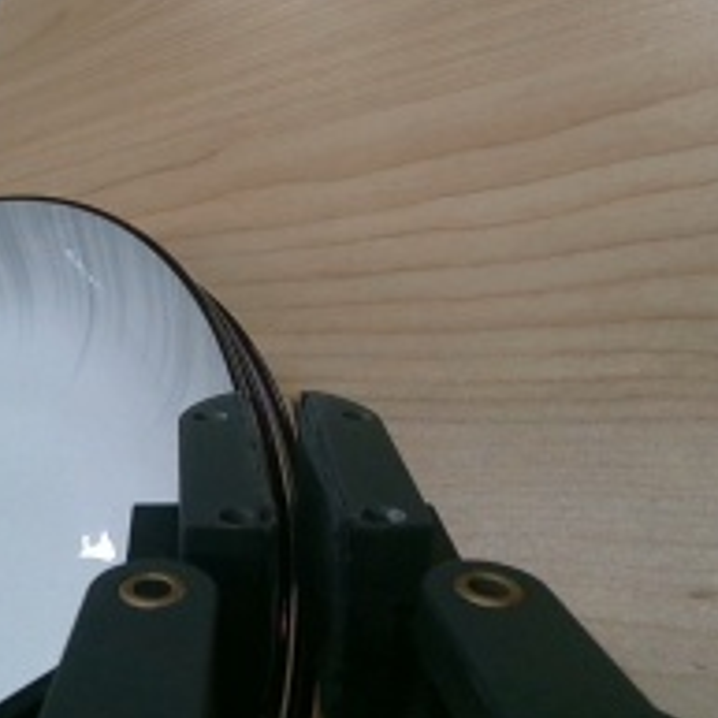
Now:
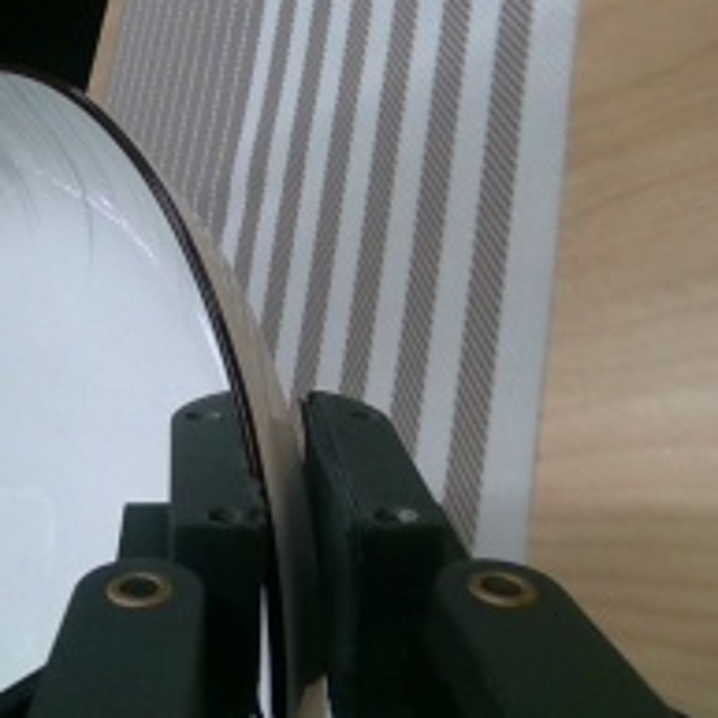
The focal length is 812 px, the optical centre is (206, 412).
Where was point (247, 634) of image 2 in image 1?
on the gripper
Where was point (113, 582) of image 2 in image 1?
on the gripper
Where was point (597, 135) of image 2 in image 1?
out of view
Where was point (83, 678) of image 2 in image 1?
on the gripper
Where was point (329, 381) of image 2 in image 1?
out of view
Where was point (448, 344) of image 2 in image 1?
out of view
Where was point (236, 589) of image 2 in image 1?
on the gripper
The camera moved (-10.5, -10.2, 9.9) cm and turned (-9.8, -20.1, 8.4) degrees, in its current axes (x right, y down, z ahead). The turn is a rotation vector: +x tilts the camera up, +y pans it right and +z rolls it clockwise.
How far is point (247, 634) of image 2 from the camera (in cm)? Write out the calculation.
In image 1: it moves with the camera, so can't triangulate
Depth by eye ≈ 7.4 cm
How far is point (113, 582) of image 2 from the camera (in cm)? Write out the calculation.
In image 1: it moves with the camera, so can't triangulate
Depth by eye ≈ 6.8 cm
